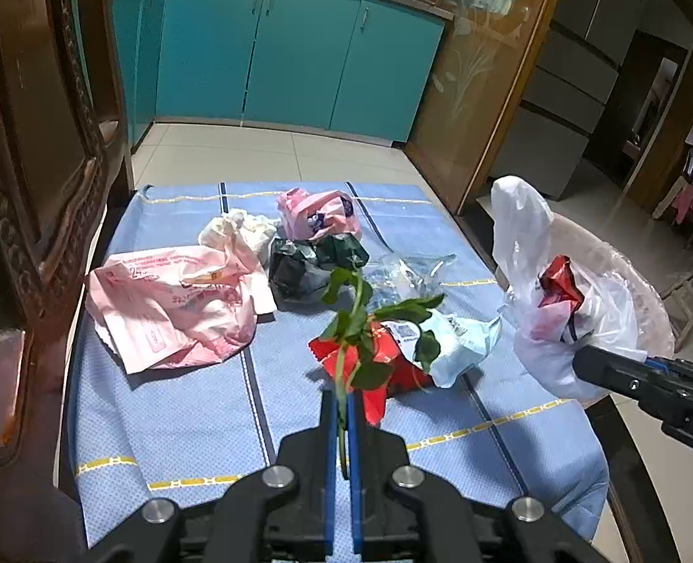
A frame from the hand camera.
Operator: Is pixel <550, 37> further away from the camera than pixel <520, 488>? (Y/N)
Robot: Y
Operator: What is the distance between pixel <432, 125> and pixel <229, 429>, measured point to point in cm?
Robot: 182
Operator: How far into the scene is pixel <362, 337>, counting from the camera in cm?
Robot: 15
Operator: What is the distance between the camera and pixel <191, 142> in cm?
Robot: 153
